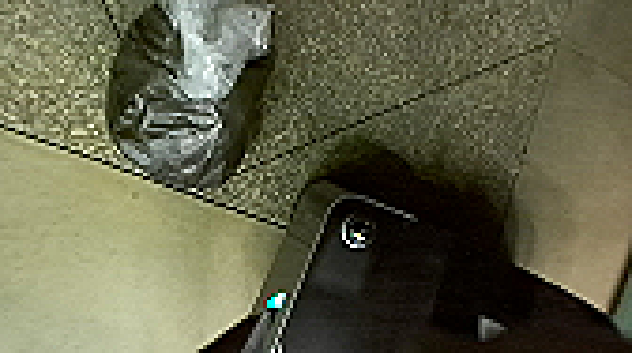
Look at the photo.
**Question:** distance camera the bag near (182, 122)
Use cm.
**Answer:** 57.9 centimeters

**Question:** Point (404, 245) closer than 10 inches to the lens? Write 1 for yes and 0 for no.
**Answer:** 0

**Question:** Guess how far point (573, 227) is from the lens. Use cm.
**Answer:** 99.9 centimeters

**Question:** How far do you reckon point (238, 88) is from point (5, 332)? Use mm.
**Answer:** 686 millimeters

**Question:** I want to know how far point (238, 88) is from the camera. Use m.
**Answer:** 0.594 meters

